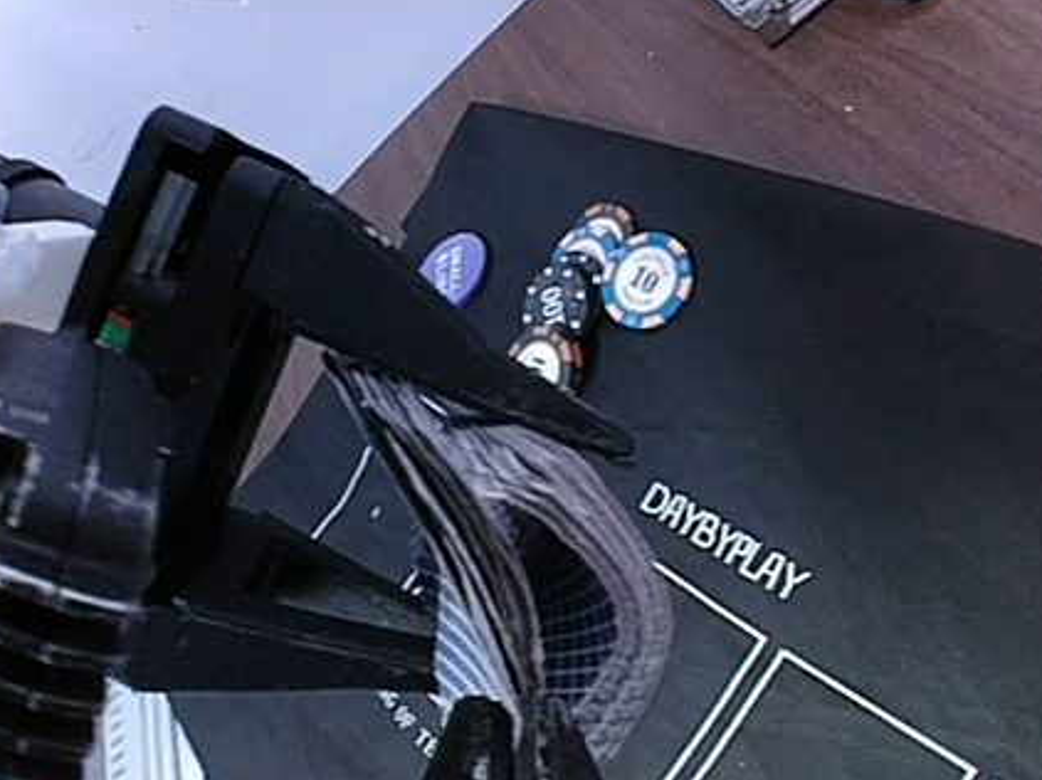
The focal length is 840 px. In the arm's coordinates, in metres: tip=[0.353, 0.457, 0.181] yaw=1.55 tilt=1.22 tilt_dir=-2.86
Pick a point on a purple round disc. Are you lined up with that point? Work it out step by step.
Purple round disc: at (455, 250)
Going straight down, the gripper lands at: (511, 731)
Offset right in the picture: about -0.151 m
Offset up in the picture: about 0.274 m
Picture right, in the arm's axes = (cos(yaw), sin(yaw)) = (cos(1.55), sin(1.55)) = (0.021, 1.000)
Picture up, in the arm's axes = (-sin(yaw), cos(yaw)) = (-1.000, 0.021)
Move = offset right * picture right + offset up * picture up = -0.151 * (0.021, 1.000) + 0.274 * (-1.000, 0.021) = (-0.277, -0.145) m
Goal = tip + move = (0.353, 0.457) + (-0.277, -0.145) = (0.076, 0.312) m
Distance to move = sqrt((-0.277)^2 + (-0.145)^2) = 0.313 m
Lined up (within 0.02 m)? 0.313 >= 0.02, so no
